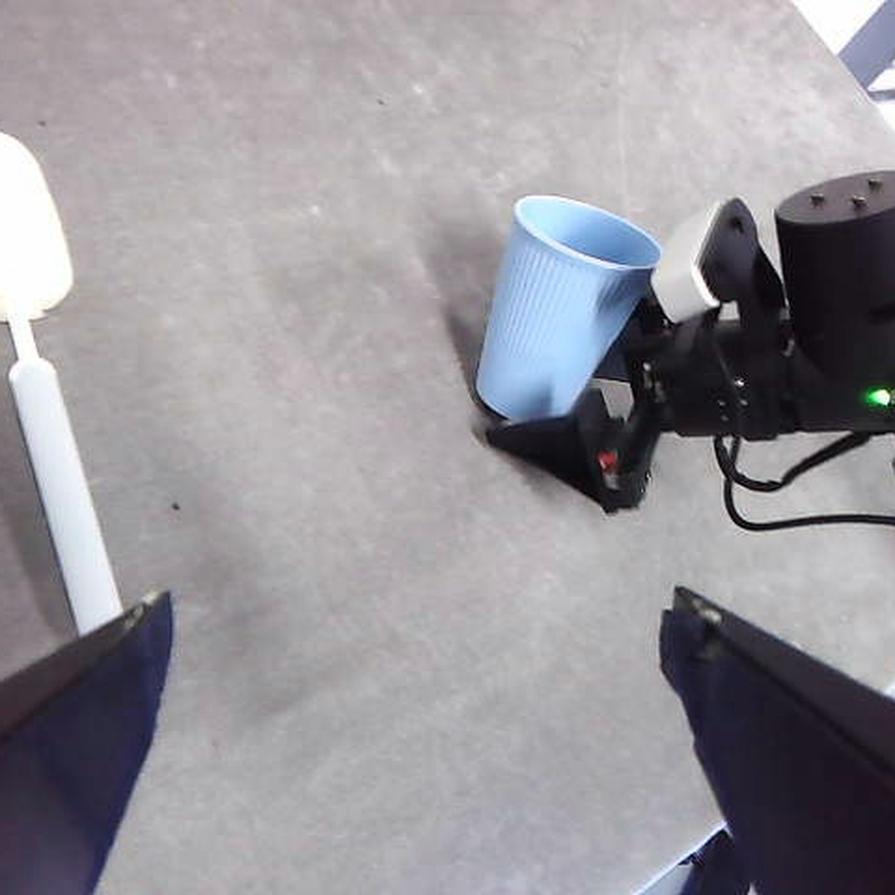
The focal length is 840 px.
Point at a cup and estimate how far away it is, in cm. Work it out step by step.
Location: (556, 308)
Edge pixels: (542, 419), (592, 207)
Size in the image = sqrt((592 - 542)**2 + (419 - 207)**2) = 218 px
True size ~ 12.2 cm
Depth = focal length * true size / size in the image = 840 * 12.2 / 218 = 47.0 cm
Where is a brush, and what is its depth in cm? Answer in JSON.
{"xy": [55, 468], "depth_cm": 37.0}
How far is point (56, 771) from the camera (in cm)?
9.7
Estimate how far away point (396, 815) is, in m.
0.375
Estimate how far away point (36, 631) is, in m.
0.355
